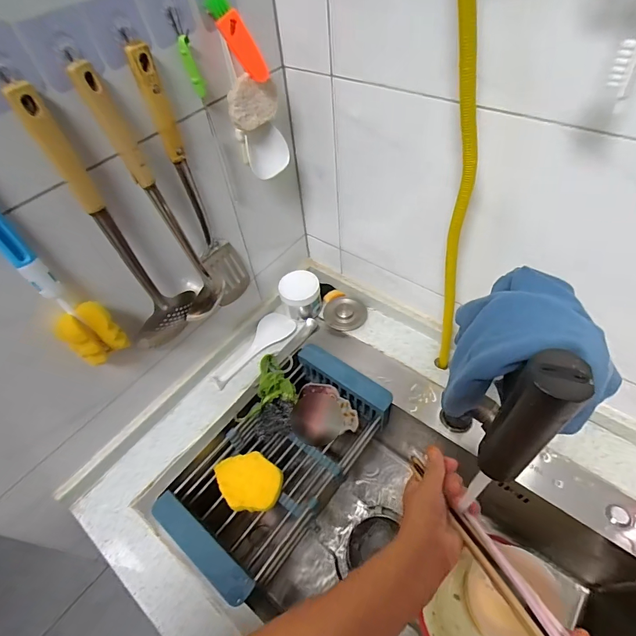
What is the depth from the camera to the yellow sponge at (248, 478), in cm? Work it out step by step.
Edges: (214, 477), (283, 477)
True size across the line of sight ≈ 11.3 cm
Size in the image = 283 - 214 = 69 px
Focal length ≈ 390 px
Distance = focal length * true size / size in the image = 390 * 11.3 / 69 = 63.9 cm
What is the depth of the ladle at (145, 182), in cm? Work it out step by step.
Edges: (82, 58), (207, 317)
True size across the line of sight ≈ 34.6 cm
Size in the image = sqrt((207 - 82)^2 + (317 - 58)^2) = 288 px
Distance = focal length * true size / size in the image = 390 * 34.6 / 288 = 46.9 cm
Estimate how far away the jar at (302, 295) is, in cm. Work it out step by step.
Edges: (300, 269), (300, 319)
True size across the line of sight ≈ 9.7 cm
Size in the image = 319 - 269 = 50 px
Distance = focal length * true size / size in the image = 390 * 9.7 / 50 = 75.7 cm
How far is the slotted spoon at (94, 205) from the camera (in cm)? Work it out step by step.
Edges: (2, 72), (154, 347)
True size across the line of sight ≈ 36.2 cm
Size in the image = sqrt((154 - 2)^2 + (347 - 72)^2) = 314 px
Distance = focal length * true size / size in the image = 390 * 36.2 / 314 = 45.0 cm
